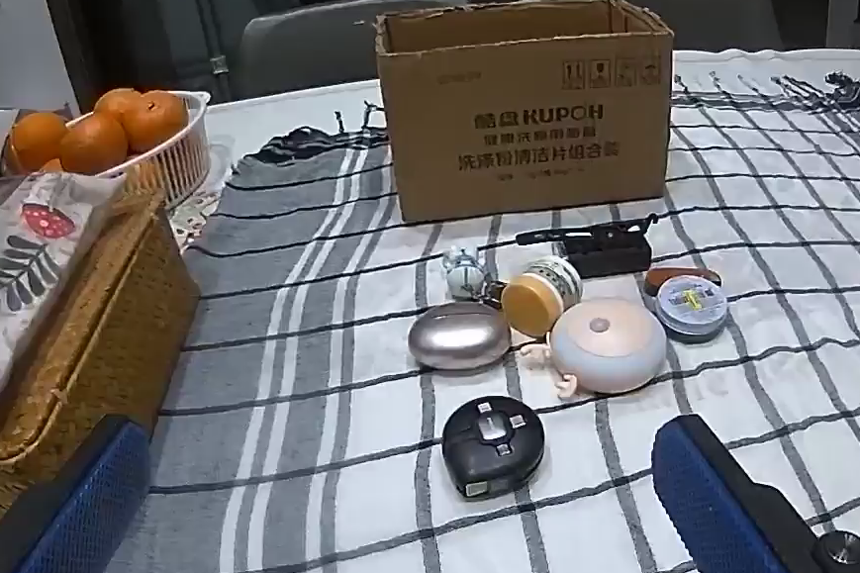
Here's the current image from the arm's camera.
If the open cardboard box @ (521, 113) and the black round gadget were moved into a crowded drawer, which would need the larger clear patch, the black round gadget or the open cardboard box @ (521, 113)?
Answer:
the open cardboard box
Should the robot plan a wider path for the black round gadget than for the open cardboard box @ (521, 113)?
Answer:
no
